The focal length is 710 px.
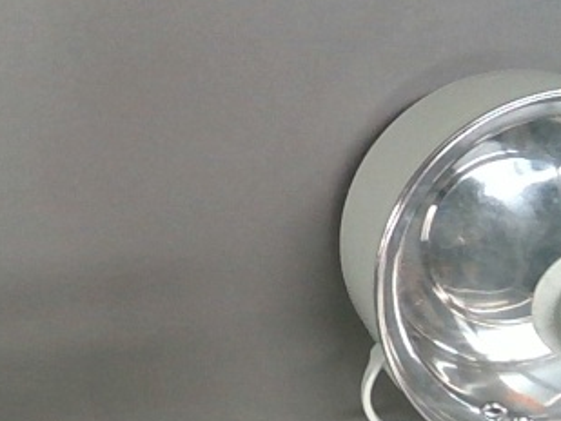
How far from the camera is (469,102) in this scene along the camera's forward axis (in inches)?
18.51

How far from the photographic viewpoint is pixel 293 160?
1.826 feet

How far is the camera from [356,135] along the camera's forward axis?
21.93 inches

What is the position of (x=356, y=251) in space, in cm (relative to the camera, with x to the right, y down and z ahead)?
(5.3, 2.9, 51.3)

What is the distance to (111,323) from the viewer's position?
574 millimetres

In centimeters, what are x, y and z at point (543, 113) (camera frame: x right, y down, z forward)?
(15.8, -5.9, 44.4)

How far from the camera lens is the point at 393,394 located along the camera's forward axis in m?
0.54

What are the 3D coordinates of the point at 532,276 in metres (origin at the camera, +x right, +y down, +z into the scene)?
(0.188, 0.050, 0.553)

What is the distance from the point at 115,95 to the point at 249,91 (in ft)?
0.34

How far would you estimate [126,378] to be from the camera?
23.10 inches

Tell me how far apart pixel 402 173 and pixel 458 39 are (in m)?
0.15

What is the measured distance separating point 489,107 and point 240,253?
0.742 feet

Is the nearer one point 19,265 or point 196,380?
point 19,265

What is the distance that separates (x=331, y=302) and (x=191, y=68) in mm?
221

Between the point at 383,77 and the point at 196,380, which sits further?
the point at 196,380

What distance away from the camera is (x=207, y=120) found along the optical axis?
54.2 cm

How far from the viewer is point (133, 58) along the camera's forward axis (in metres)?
0.52

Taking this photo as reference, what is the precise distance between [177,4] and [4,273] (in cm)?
25.6

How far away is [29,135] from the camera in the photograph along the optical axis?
0.53 meters

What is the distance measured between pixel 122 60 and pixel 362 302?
0.828 feet
